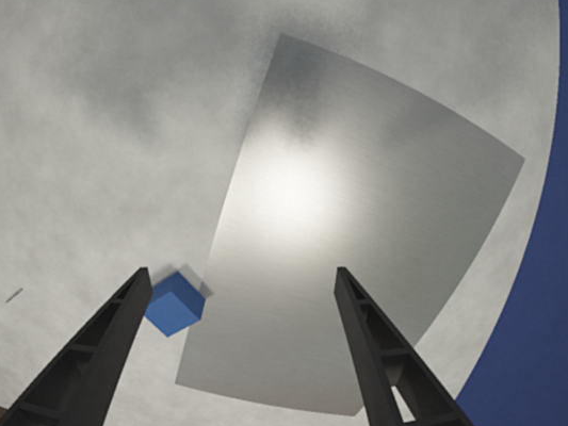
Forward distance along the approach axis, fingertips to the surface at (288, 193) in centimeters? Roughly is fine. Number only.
13
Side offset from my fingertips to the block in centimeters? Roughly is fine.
left by 7
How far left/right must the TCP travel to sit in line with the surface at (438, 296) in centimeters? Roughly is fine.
right by 21
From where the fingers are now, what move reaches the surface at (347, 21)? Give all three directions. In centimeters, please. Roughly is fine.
right by 8 / up by 15 / forward by 13
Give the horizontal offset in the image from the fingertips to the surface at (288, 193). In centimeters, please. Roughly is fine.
right by 3
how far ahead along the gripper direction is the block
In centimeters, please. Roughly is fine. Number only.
9
